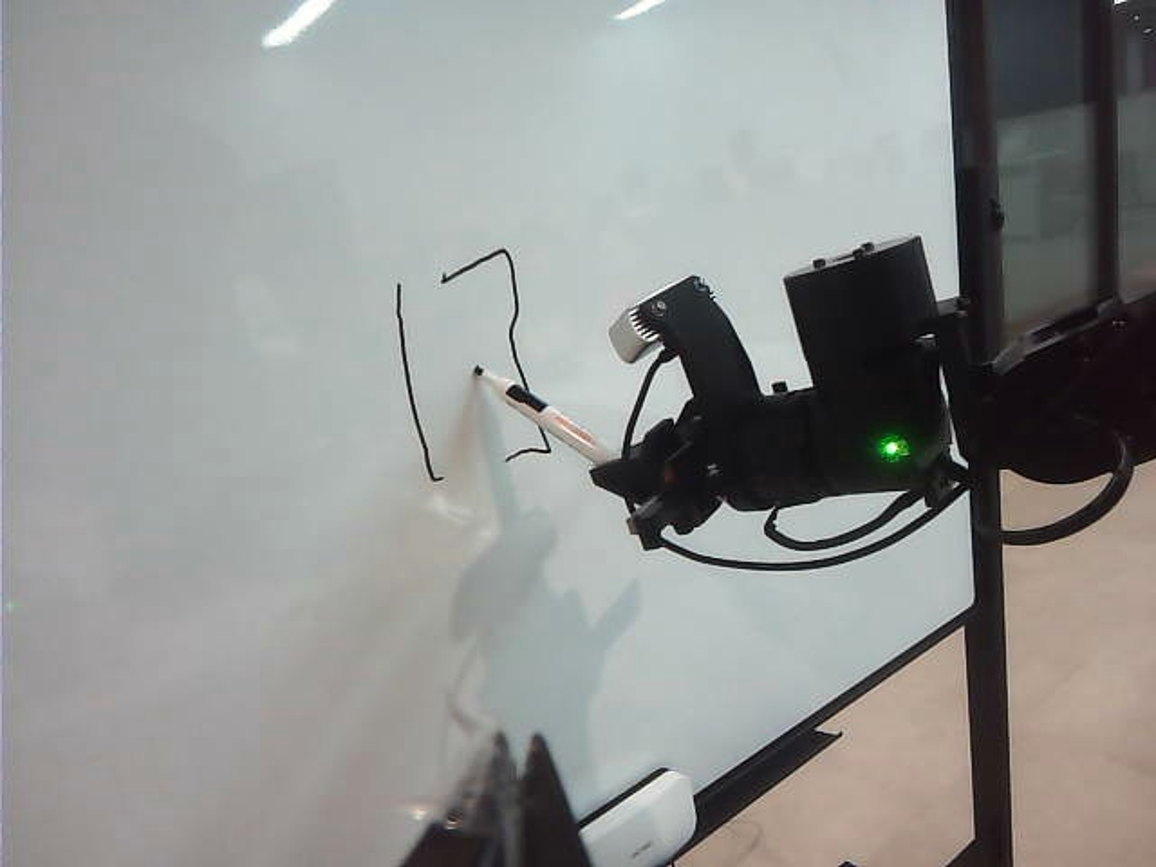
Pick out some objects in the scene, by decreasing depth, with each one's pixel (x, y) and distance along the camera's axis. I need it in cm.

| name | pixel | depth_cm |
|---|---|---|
| white whiteboard eraser | [649, 826] | 64.9 |
| whiteboard | [275, 560] | 48.8 |

